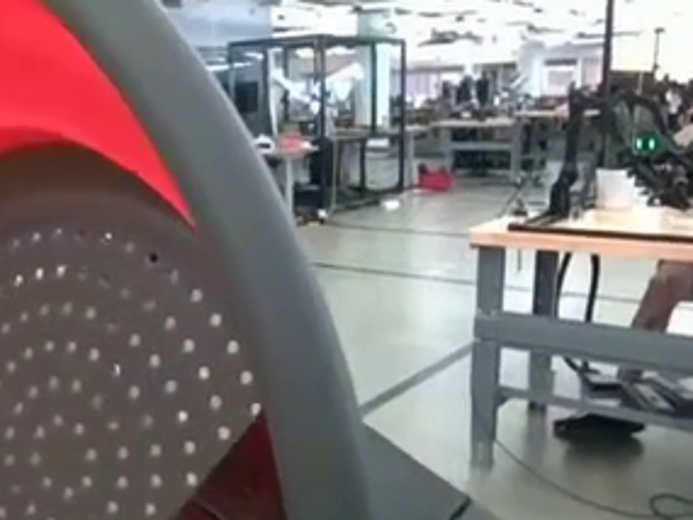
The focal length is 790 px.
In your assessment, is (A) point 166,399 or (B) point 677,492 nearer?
(A) point 166,399

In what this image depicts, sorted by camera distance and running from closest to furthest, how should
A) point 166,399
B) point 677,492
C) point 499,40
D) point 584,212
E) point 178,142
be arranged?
point 178,142, point 166,399, point 677,492, point 584,212, point 499,40

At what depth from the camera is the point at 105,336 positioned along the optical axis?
153 millimetres

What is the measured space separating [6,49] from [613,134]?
122.41 inches

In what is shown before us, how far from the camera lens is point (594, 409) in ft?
9.380

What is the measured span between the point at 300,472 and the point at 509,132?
6.053 metres

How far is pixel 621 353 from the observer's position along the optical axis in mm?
2634

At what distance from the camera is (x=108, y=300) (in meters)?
0.153

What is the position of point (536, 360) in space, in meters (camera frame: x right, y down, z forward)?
(0.718, 0.397, 3.181)

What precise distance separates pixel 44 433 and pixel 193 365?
0.133 feet

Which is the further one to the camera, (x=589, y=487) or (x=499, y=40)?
(x=499, y=40)

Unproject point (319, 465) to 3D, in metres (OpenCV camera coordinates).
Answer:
(-0.003, 0.019, 0.074)

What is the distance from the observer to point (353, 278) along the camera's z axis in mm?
5470

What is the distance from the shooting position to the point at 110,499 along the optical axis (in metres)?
0.152

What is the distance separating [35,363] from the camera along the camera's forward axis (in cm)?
15.9

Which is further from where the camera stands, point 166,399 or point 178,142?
point 166,399

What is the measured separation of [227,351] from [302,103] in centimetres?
624.5

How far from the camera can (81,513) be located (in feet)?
0.506

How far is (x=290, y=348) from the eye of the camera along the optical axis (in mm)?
76

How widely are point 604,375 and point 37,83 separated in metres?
3.053

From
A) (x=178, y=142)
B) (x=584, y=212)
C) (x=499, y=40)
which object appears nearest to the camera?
(x=178, y=142)

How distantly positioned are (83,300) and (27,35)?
0.174 feet

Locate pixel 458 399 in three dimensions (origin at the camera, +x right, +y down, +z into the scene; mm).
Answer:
(465, 606, 3472)
